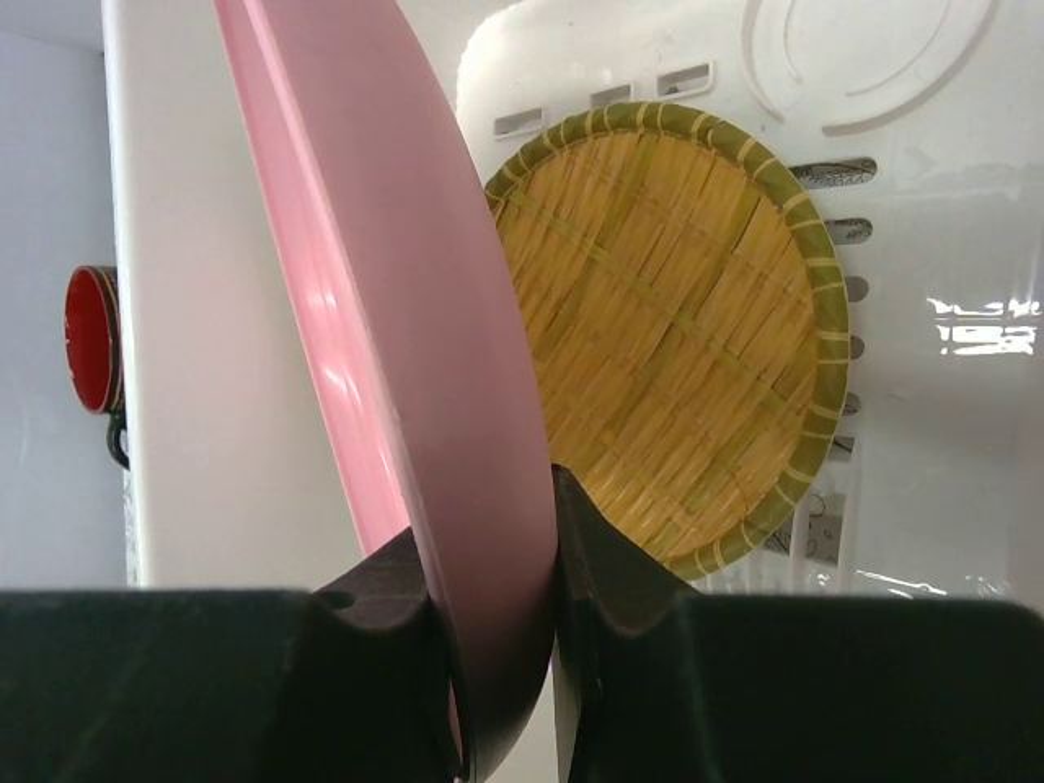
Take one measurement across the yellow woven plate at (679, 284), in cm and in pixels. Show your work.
Physical size ≈ 15.8 cm
Edges: (632, 104), (744, 552)
Size in pixels = √((744 − 632)² + (552 − 104)²) = 462 px
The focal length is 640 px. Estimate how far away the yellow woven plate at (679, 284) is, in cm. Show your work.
Distance from the camera = focal length × physical size ÷ size in pixels = 640 × 15.8 ÷ 462 = 21.9 cm
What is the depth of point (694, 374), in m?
0.223
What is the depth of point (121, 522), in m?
0.800
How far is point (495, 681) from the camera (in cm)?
8.3
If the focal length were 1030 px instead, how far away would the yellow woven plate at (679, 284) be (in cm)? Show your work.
Distance from the camera = focal length × physical size ÷ size in pixels = 1030 × 15.8 ÷ 462 = 35.2 cm
